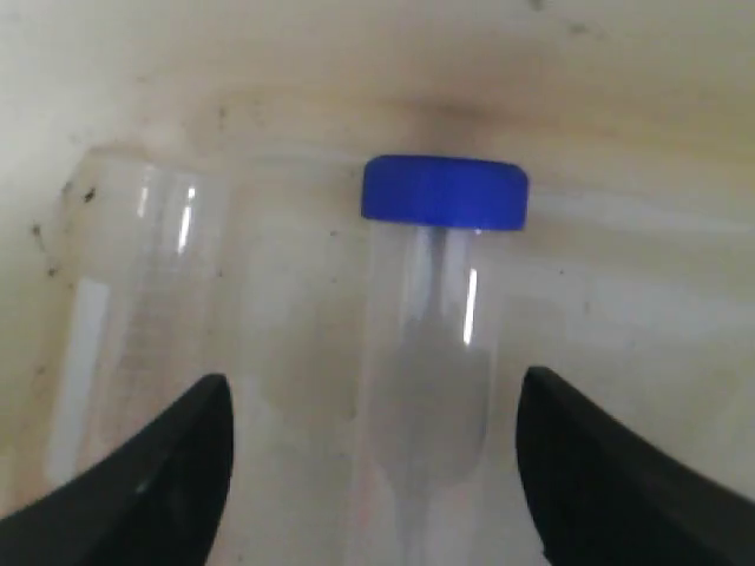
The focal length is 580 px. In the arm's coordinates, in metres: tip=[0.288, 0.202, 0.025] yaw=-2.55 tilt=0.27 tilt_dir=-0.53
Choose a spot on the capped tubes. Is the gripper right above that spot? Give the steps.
Capped tubes: pixel (431, 355)
Where the gripper would land: (383, 376)
Gap right in the image ≈ 0.011 m
Gap up in the image ≈ 0.006 m
Image right, in the arm's axes = (cos(yaw), sin(yaw)) = (cos(-2.55), sin(-2.55)) = (-0.830, -0.558)
Image up, in the arm's axes = (-sin(yaw), cos(yaw)) = (0.558, -0.830)
Move = gap right × image right + gap up × image up = 0.011 × (-0.830, -0.558) + 0.006 × (0.558, -0.830) = (-0.006, -0.011) m
Target = tip + move = (0.288, 0.202) + (-0.006, -0.011) = (0.282, 0.191) m
Distance to move = √((-0.006)² + (-0.011)²) = 0.013 m
Lined up (within 0.02 m)? 0.013 < 0.02, so yes
